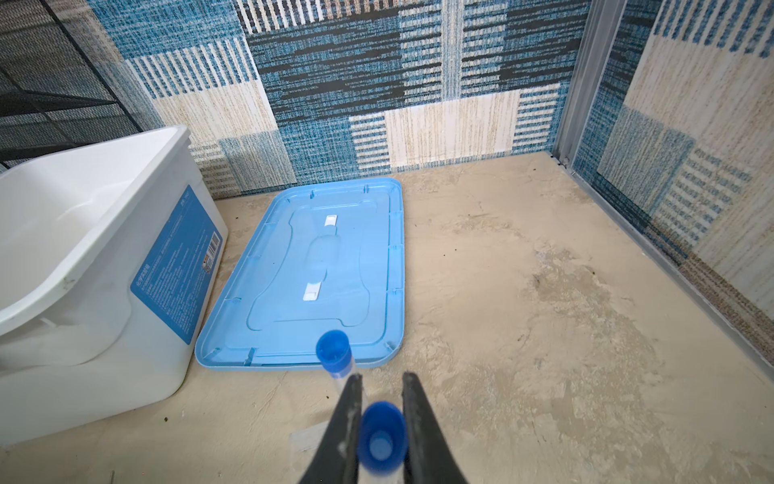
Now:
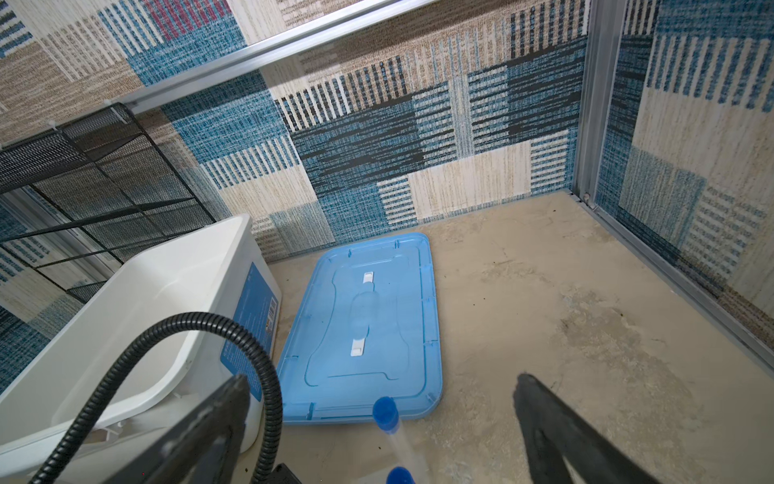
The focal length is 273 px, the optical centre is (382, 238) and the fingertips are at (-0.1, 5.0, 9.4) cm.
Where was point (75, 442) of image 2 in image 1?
out of view
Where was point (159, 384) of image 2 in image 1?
[16, 305]
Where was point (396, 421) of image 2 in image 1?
[348, 363]
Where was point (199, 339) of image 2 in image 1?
[91, 254]
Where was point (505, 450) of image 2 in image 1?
[465, 401]
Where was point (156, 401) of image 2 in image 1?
[11, 326]
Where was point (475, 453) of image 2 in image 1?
[432, 404]
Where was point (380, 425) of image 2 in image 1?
[327, 366]
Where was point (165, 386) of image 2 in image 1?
[26, 308]
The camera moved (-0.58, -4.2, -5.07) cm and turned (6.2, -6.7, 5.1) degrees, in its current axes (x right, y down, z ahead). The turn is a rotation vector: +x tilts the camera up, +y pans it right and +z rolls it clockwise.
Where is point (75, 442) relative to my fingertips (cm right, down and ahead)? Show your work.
Same point in image 1: out of view, so can't triangulate
Depth ~ 13.8 cm
Right of the camera ~ -15.6 cm
Down from the camera ~ 9.7 cm
From the fingertips = (right, down, depth) - fingertips = (-15.6, 9.7, 13.8) - (-0.1, 5.0, 9.4) = (-15.5, 4.7, 4.4) cm
Would closing now pinch that exact spot? no
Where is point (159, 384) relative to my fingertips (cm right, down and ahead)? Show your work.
Same point in image 1: (16, 305)
Lens distortion: small
With the camera's turn undone = (16, 305) rotated by (-6.2, 6.7, -5.1) degrees = (90, 354)
Parallax in x = 90 - 159 = -69 px
Pixels from centre = 90 - 382 = -292 px
Depth = (focal length * move right - pixels from centre * move ahead) / parallax = (273 * (-0.58) - (-292) * (-5.07)) / (-69) = (-158.34 - 1480.44) / (-69) = -1638.78 / (-69) = 23.8 cm
Right of the camera ~ -19.6 cm
Down from the camera ~ 11.9 cm
From the fingertips = (right, down, depth) - fingertips = (-19.6, 11.9, 23.8) - (-0.1, 5.0, 9.4) = (-19.5, 6.9, 14.4) cm
Would closing now pinch that exact spot? no
